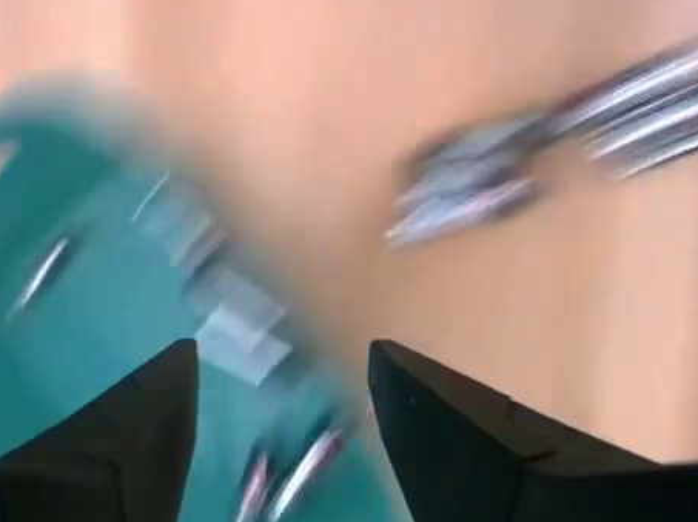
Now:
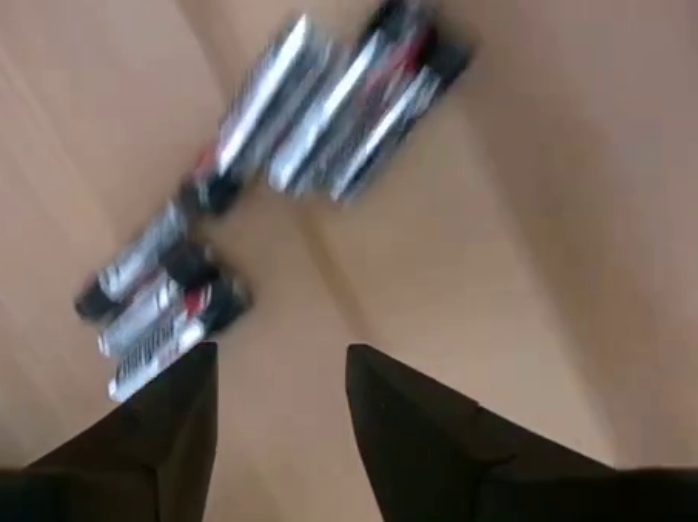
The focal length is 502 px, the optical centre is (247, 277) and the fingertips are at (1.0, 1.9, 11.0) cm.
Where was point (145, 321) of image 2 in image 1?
[453, 186]
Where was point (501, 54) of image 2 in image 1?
out of view
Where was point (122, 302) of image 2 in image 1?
[446, 162]
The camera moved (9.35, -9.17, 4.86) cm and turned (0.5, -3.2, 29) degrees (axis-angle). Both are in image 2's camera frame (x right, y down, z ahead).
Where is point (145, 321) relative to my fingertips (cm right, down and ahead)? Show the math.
In image 1: (453, 186)
Lens distortion: small
Corrected for the turn = (453, 186) rotated by (-0.5, 3.2, -29) degrees = (414, 91)
Disparity in x = 414 - 145 = 269 px
Pixels from centre = 414 - 247 = 167 px
Depth = (focal length × move right - pixels from centre × move ahead) / disparity = (502 × 9.35 - 167 × 4.86) / 269 = (4693.7 - 811.62) / 269 = 3882.08 / 269 = 14.4 cm
Right of the camera = (x - centre x) × depth / focal length = (145 - 247) × 14.4 / 502 = -2.9 cm
Down from the camera = (y - centre y) × depth / focal length = (321 - 277) × 14.4 / 502 = 1.3 cm
From the fingertips = (right, down, depth) - fingertips = (-2.9, 1.3, 14.4) - (1.0, 1.9, 11.0) = (-3.9, -0.6, 3.4) cm
Between the fingers? no
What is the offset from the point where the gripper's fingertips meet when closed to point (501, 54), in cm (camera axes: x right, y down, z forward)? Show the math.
In image 1: out of view, so can't triangulate
Estimated depth ≈ 11.5 cm
Right of the camera = (x - centre x) × depth / focal length = (501 - 247) × 11.5 / 502 = 5.8 cm
Down from the camera = (y - centre y) × depth / focal length = (54 - 277) × 11.5 / 502 = -5.1 cm
From the fingertips = (right, down, depth) - fingertips = (5.8, -5.1, 11.5) - (1.0, 1.9, 11.0) = (4.8, -7.0, 0.5) cm
Between the fingers? no
